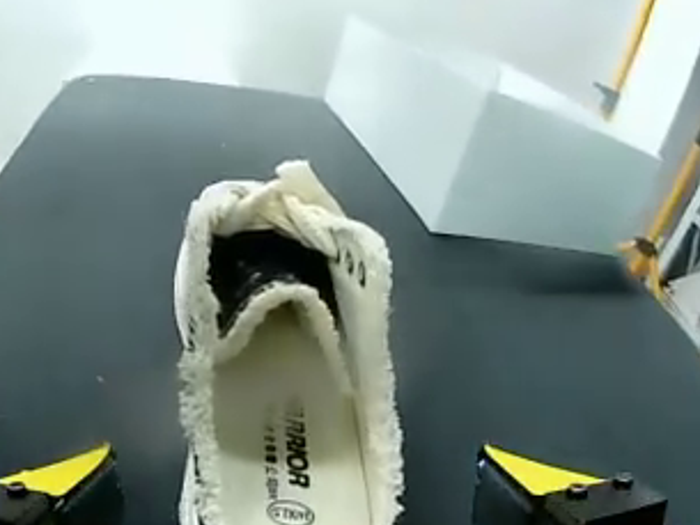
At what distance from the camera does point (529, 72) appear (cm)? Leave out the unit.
163.0
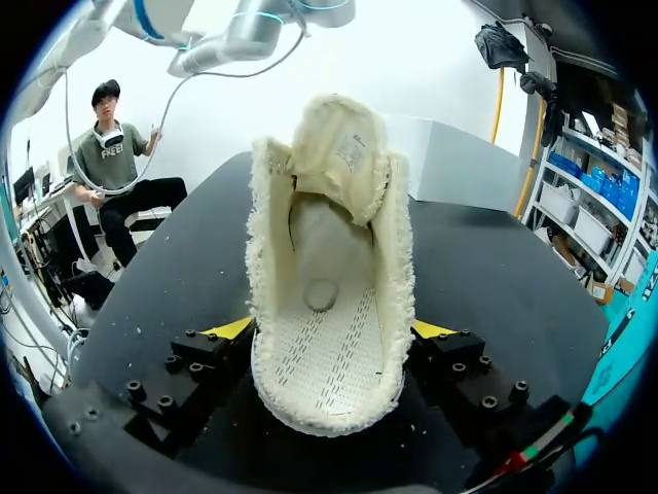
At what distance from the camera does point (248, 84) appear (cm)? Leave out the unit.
101.9
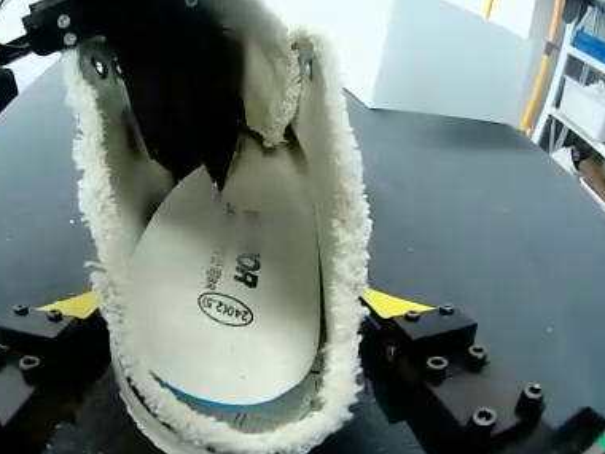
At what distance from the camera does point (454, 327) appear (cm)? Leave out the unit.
7.8
